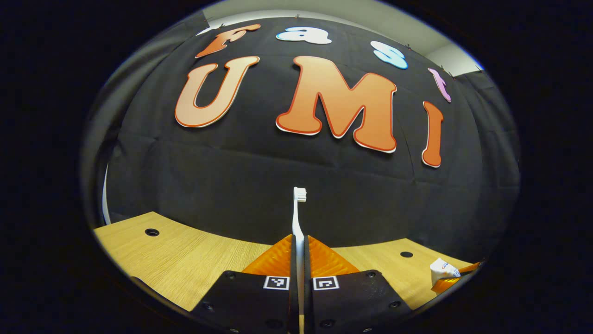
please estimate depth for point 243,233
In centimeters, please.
41.0
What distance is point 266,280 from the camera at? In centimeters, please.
5.6
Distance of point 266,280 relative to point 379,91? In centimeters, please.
59.0
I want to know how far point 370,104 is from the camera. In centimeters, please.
38.3
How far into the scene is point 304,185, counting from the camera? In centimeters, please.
40.2
